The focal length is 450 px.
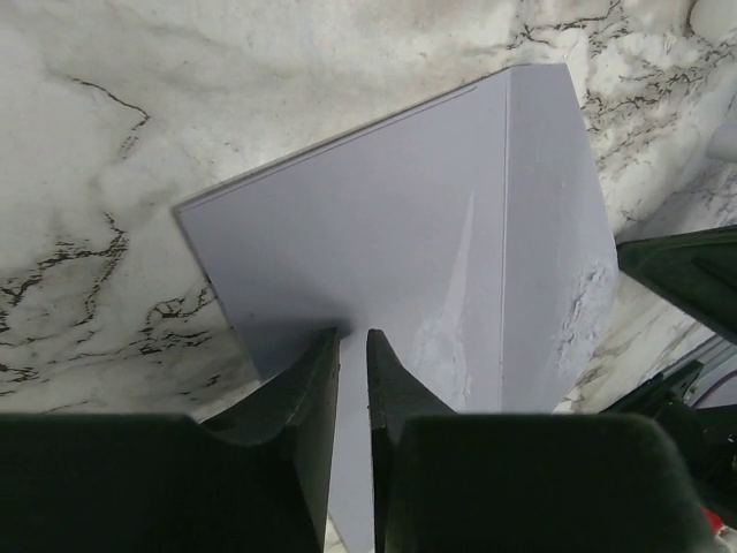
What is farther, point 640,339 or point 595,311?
point 640,339

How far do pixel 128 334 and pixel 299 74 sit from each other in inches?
3.01

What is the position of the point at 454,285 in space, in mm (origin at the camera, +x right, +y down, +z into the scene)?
(32, 1, 177)

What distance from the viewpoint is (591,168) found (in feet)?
0.64

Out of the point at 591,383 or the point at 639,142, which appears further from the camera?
the point at 591,383

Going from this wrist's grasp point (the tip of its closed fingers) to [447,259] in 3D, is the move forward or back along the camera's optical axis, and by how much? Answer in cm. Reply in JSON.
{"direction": "forward", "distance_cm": 1.9}

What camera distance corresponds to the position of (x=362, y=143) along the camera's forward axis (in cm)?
12.5

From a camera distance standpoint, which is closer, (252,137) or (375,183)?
(252,137)

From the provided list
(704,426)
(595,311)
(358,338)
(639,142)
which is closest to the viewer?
(358,338)

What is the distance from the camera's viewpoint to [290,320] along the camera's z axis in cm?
13.9

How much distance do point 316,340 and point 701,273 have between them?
204mm

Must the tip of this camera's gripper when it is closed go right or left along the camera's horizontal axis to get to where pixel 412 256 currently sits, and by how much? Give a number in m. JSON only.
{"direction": "right", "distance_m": 0.021}

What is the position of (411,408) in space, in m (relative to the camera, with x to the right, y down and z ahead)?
(0.007, 0.023, 0.083)

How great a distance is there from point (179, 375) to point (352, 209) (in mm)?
68

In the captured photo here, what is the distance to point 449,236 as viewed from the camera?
163 millimetres

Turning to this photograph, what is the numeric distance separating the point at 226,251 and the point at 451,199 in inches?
3.12

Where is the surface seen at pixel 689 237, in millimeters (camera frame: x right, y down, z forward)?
(162, -22, 228)

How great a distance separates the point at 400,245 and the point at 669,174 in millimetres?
190

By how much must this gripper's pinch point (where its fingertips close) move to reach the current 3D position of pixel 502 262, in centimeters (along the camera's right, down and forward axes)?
(6.1, -2.7, 4.0)

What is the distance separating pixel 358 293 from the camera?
15.0 centimetres

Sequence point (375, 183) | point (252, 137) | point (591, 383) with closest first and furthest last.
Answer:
point (252, 137) < point (375, 183) < point (591, 383)

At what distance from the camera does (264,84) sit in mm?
103

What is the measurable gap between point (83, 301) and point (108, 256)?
12 mm

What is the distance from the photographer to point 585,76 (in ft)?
0.55

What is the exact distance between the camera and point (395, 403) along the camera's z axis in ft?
0.28

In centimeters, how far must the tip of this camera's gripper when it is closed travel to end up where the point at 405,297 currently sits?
2.7

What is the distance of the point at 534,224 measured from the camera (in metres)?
0.19
